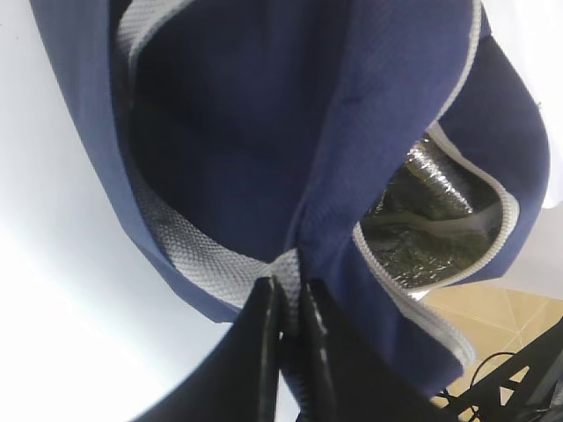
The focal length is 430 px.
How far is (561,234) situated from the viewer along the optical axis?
1028 mm

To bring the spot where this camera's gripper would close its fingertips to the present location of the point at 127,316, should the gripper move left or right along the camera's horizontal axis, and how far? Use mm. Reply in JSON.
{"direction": "left", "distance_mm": 95}

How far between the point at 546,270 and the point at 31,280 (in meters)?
1.30

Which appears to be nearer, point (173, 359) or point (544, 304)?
point (173, 359)

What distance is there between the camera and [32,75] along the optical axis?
9.27 inches

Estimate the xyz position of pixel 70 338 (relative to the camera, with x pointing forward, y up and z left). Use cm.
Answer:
(24.8, -8.0, 12.0)

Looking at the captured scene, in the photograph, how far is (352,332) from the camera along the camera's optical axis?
0.09 meters

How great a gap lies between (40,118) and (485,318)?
6.071ft

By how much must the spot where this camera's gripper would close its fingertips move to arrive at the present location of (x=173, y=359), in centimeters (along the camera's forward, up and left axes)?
(15.8, -7.2, 7.1)

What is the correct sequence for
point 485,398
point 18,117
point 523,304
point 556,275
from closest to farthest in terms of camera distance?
point 18,117 < point 485,398 < point 556,275 < point 523,304

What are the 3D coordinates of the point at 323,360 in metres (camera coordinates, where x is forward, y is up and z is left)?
(0.079, -0.030, -0.008)

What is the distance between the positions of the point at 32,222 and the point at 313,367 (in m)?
0.21

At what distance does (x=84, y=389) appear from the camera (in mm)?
252

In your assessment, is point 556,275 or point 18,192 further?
point 556,275

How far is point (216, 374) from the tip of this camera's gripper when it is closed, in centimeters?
4.8

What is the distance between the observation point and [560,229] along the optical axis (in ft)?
3.35

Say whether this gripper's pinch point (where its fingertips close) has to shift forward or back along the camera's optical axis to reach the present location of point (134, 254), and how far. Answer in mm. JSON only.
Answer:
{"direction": "forward", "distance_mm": 144}

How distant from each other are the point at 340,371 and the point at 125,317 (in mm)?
220

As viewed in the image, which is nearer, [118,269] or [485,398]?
[118,269]

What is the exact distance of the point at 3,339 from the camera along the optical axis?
0.758 ft

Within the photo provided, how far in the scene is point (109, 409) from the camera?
259 mm

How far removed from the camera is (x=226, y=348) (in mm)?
81

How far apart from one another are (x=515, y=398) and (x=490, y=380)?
0.126 feet

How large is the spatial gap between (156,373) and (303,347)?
206 mm

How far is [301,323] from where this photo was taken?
10.3 centimetres

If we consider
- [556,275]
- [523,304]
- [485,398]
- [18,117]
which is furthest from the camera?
[523,304]

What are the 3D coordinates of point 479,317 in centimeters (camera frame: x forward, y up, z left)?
(172.0, -47.9, -78.2)
